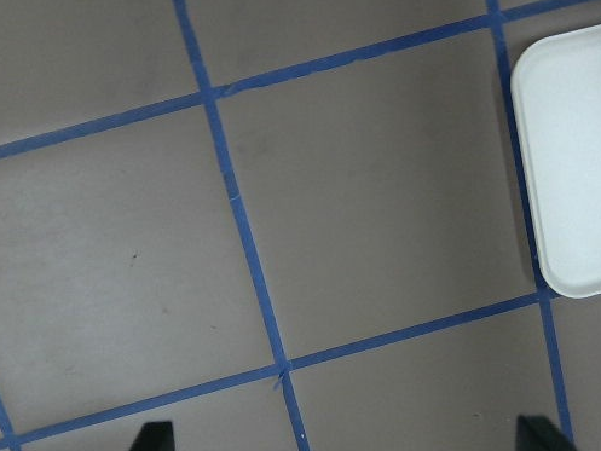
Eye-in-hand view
Are the camera and the surface at (x=347, y=254) separated by more than 20 cm? (yes/no) -> Yes.
What is the distance between the surface at (x=244, y=10) and the surface at (x=19, y=203), measured point to point, in centimetres? -> 23.7
Now find how far the surface at (x=310, y=79) is from the surface at (x=548, y=265). Use centimetres. -> 25.9
i need the depth for the surface at (x=19, y=203)
Use centimetres. -> 45.3
What's the depth to the surface at (x=443, y=161), in centimetres? -> 46.9
If you stretched a string from the surface at (x=347, y=254) straight to the surface at (x=254, y=415), how long would it be, in centimetres? -> 16.7
Please report the distance between the lens and the surface at (x=310, y=79). Use centimetres. -> 45.1
